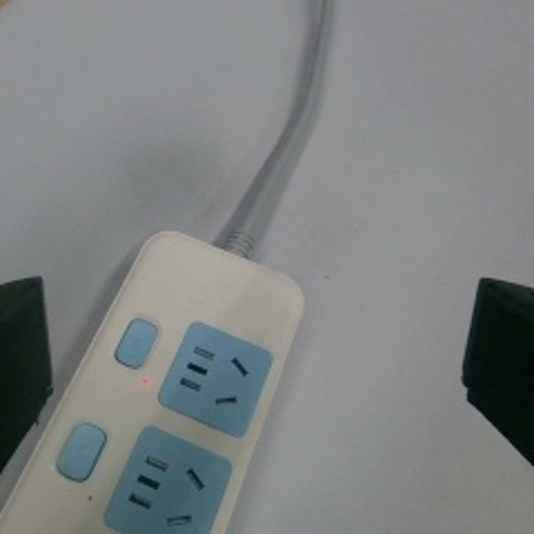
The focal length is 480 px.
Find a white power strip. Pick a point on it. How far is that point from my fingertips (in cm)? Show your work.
Where the fingertips would meet: pixel (254, 299), depth: about 11.4 cm
White power strip: pixel (136, 468), depth: about 16.5 cm
Forward = object depth - fingertip depth = 16.5 - 11.4 = 5.1 cm
Right of the fingertips: about -3.6 cm
Down from the fingertips: about 6.1 cm
Straight-line distance = sqrt(forward^2 + right^2 + down^2) = sqrt(5.1^2 + (-3.6)^2 + 6.1^2) = 8.7 cm
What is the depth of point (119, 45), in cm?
27.9
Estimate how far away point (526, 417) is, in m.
0.083
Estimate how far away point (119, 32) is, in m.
0.283
